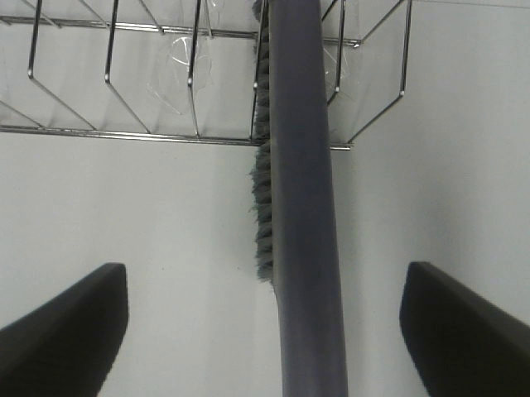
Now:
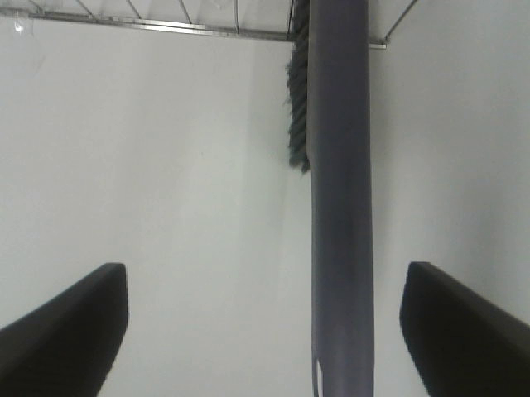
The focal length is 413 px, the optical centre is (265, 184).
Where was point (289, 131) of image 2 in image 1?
[256, 241]
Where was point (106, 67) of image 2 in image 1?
[57, 180]
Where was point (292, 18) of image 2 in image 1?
[254, 125]
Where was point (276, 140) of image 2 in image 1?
[242, 249]
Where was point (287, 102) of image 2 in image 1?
[253, 208]
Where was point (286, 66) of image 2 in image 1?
[251, 172]
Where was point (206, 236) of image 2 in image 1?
[169, 361]
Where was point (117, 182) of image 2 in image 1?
hidden
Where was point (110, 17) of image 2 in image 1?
[62, 129]
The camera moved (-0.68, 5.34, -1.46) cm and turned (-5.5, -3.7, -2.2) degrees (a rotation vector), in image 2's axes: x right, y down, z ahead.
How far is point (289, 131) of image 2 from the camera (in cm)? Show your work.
Match in image 1: (256, 241)
Lens distortion: small
With the camera's turn undone = (256, 241) rotated by (5.5, 3.7, 2.2) degrees = (281, 201)
Parallax in y = 201 - 131 = 70 px
Pixels from centre = 201 - 184 = 17 px
Depth = (focal length * move down - pixels from centre * move ahead) / parallax = (413 * 5.34 - 17 * (-1.46)) / 70 = (2205.42 - (-24.82)) / 70 = 2230.24 / 70 = 31.9 cm
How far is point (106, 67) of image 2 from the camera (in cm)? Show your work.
Match in image 1: (57, 180)
Lens distortion: small
With the camera's turn undone = (57, 180) rotated by (5.5, 3.7, 2.2) degrees = (89, 134)
Parallax in y = 134 - 67 = 67 px
Pixels from centre = 134 - 184 = -50 px
Depth = (focal length * move down - pixels from centre * move ahead) / parallax = (413 * 5.34 - (-50) * (-1.46)) / 67 = (2205.42 - 73) / 67 = 2132.42 / 67 = 31.8 cm
